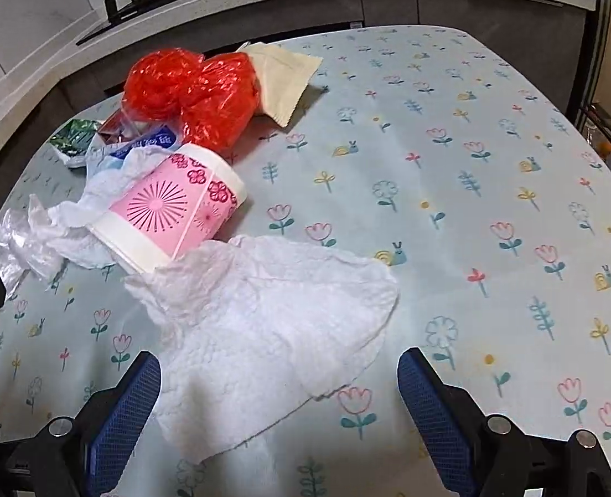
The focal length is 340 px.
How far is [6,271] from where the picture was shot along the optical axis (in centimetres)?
22.2

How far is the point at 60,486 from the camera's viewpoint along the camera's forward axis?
0.141 ft

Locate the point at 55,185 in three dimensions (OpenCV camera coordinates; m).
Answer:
(-0.293, -0.079, 0.322)

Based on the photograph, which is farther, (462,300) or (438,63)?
(438,63)

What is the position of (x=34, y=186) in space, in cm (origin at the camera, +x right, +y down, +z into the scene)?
(-35.1, -8.7, 34.1)

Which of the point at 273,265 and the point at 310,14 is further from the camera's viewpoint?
the point at 310,14

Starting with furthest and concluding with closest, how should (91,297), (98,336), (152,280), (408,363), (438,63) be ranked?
(438,63) > (91,297) > (98,336) > (152,280) > (408,363)

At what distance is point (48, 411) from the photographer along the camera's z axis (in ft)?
0.510

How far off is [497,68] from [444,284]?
0.287 metres

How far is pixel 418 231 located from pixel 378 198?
0.034m

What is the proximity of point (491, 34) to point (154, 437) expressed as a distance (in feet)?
2.946

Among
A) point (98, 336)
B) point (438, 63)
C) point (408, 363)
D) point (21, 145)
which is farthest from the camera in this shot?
point (21, 145)

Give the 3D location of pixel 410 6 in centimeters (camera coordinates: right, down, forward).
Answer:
(22.6, -49.9, 55.8)

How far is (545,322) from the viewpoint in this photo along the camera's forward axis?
0.142 m

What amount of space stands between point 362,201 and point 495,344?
114mm

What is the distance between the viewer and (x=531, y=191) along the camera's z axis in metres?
0.191

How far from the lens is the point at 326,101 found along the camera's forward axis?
0.944 feet

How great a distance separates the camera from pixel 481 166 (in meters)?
0.211

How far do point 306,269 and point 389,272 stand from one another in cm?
4.4

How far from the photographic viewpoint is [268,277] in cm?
18.6

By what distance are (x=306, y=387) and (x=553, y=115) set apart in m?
0.309

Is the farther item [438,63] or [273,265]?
[438,63]

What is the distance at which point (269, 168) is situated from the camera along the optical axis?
0.800 ft
